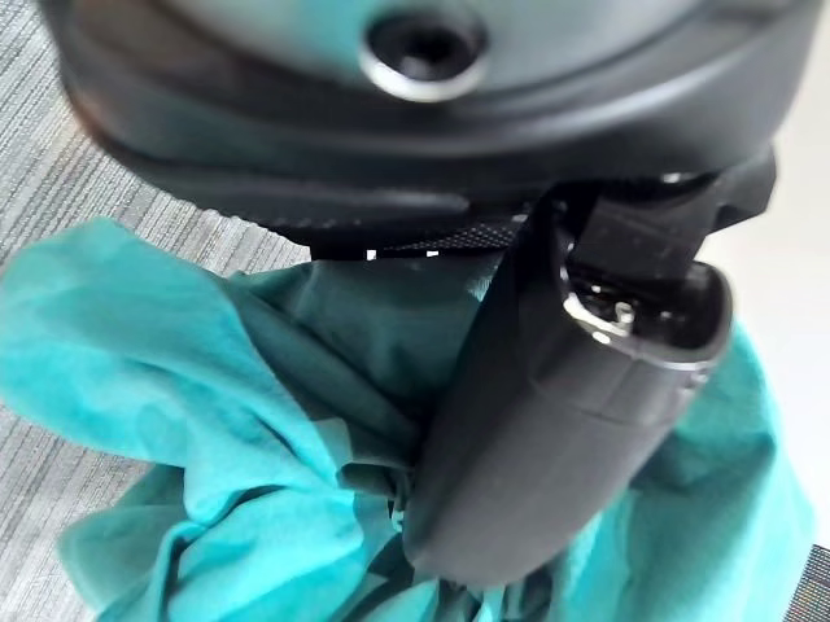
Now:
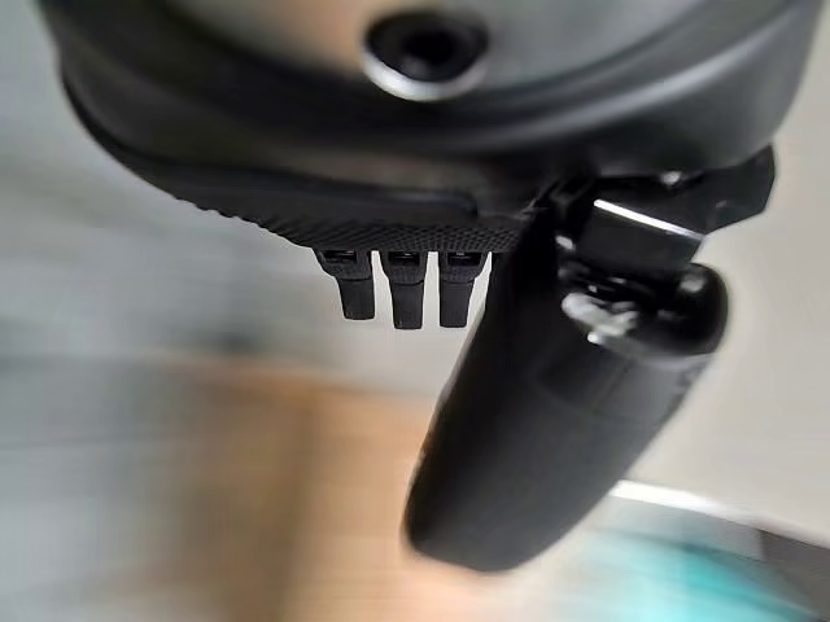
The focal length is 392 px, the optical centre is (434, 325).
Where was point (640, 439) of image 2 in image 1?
on the gripper
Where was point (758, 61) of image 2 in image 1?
on the gripper
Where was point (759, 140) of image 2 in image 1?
on the gripper
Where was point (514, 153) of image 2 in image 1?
on the gripper
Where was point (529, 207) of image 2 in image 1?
on the gripper
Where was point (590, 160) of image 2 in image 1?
on the gripper
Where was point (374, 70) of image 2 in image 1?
moved
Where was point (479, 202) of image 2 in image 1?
on the gripper
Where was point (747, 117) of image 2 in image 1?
on the gripper
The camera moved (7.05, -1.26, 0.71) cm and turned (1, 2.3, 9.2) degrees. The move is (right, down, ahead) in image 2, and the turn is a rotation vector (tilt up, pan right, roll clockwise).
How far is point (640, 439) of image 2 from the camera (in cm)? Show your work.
In image 1: it moves with the camera, so can't triangulate
Estimated depth ≈ 6.6 cm
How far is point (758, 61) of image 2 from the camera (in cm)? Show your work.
In image 1: it moves with the camera, so can't triangulate
Estimated depth ≈ 3.9 cm
